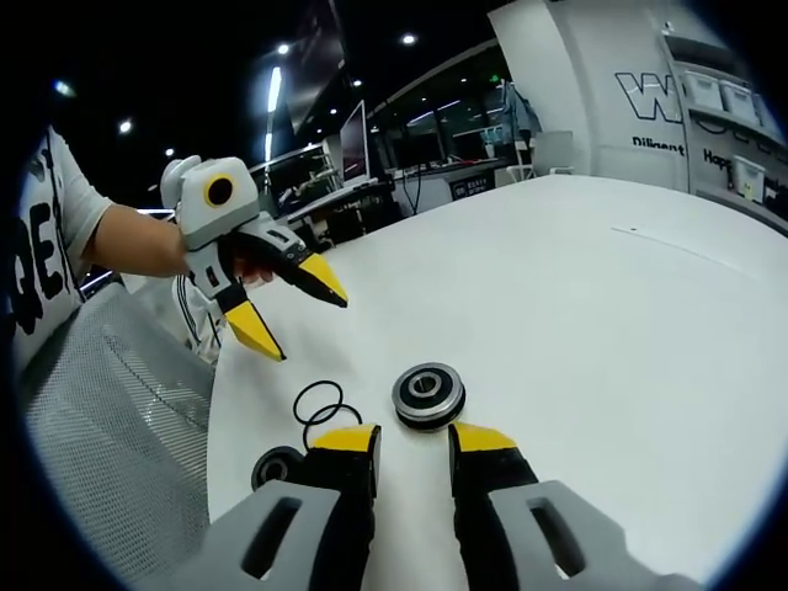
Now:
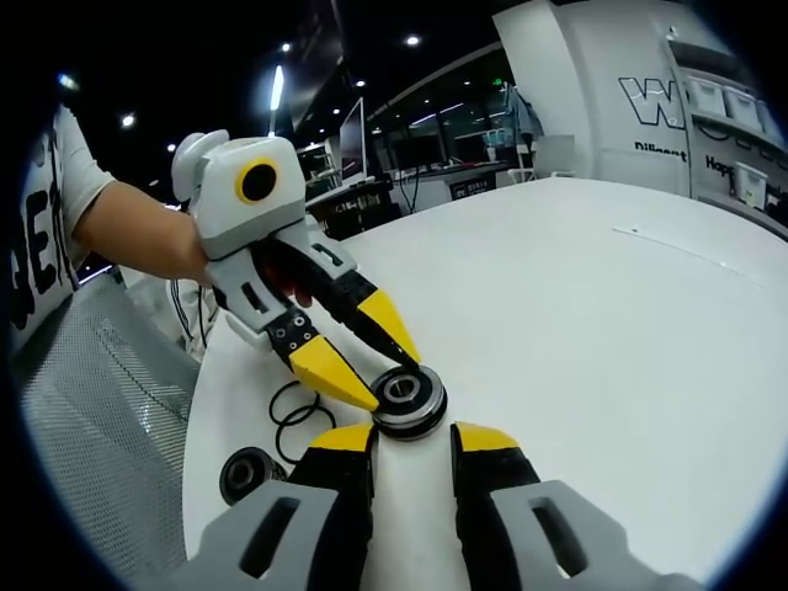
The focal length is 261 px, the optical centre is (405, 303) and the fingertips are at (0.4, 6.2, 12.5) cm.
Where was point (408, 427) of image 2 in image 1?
[431, 420]
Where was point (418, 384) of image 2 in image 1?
[439, 381]
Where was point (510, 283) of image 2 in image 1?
[514, 284]
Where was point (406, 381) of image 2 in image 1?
[428, 377]
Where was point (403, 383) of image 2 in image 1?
[425, 380]
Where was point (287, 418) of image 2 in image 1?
[312, 417]
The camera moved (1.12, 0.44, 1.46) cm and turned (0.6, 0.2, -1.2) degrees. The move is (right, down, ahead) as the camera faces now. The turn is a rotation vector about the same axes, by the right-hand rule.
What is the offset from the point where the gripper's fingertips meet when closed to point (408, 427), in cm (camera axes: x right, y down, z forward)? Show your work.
In image 1: (431, 420)
Lens distortion: too large to triangulate
Depth ≈ 11.7 cm
Right of the camera ≈ 0.1 cm
Down from the camera ≈ 6.1 cm
Offset = (right, down, depth) - fingertips = (0.1, 6.1, 11.7) - (0.4, 6.2, 12.5) = (-0.3, -0.1, -0.8) cm
Between the fingers? yes
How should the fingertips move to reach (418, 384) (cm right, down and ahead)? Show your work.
In image 1: (439, 381)
Lens distortion: small
With the camera's turn undone = (439, 381) rotated by (-0.6, -0.2, 1.2) degrees = (437, 385)
Parallax in x = 437 - 418 = 19 px
Pixels from centre = 437 - 405 = 32 px
Depth = (focal length × move right - pixels from centre × move ahead) / parallax = (261 × 1.12 - 32 × 1.46) / 19 = (292.32 - 46.72) / 19 = 245.6 / 19 = 12.9 cm
Right of the camera ≈ 0.6 cm
Down from the camera ≈ 4.2 cm
Offset = (right, down, depth) - fingertips = (0.6, 4.2, 12.9) - (0.4, 6.2, 12.5) = (0.2, -2.0, 0.4) cm
Between the fingers? no
